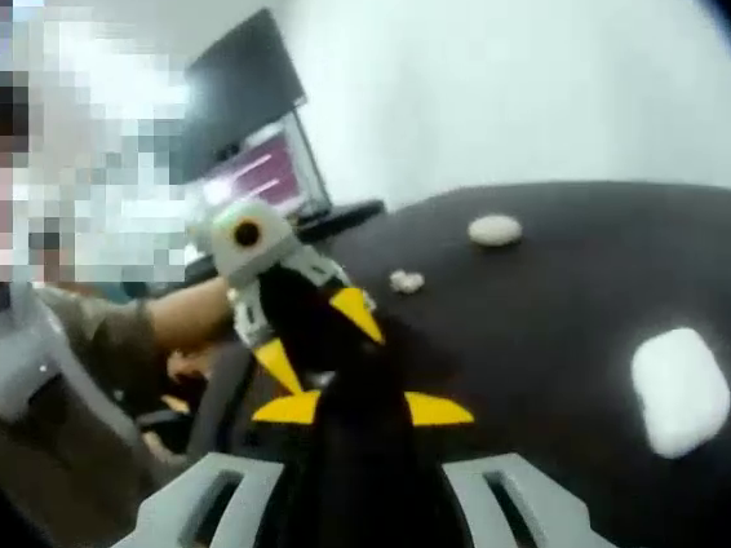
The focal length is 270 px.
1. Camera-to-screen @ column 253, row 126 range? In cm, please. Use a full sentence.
The camera is separated from the screen @ column 253, row 126 by 66.3 cm.
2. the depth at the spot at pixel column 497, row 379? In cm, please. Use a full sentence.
The spot at pixel column 497, row 379 is at a depth of 12.1 cm.
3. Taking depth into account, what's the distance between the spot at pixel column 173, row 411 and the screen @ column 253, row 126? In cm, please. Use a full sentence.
The Euclidean distance from the spot at pixel column 173, row 411 to the screen @ column 253, row 126 measures 77.0 cm.
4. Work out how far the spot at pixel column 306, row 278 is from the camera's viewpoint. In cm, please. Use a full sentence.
From the lens, the spot at pixel column 306, row 278 is about 22.3 cm away.
